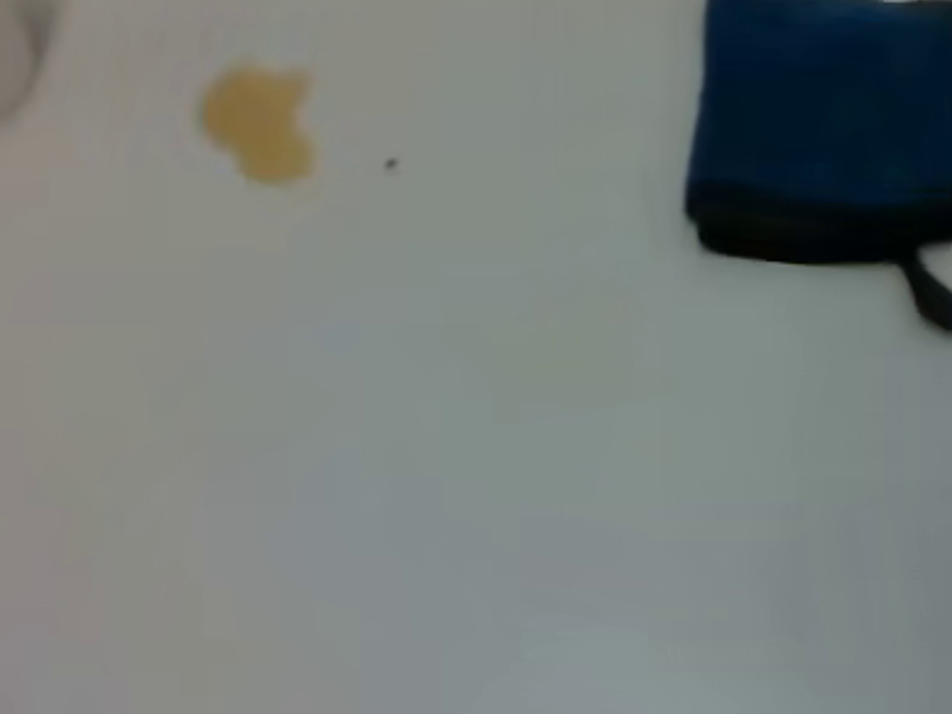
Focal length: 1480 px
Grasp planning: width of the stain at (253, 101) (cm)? 3.6 cm
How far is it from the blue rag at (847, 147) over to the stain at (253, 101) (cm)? 23.2 cm
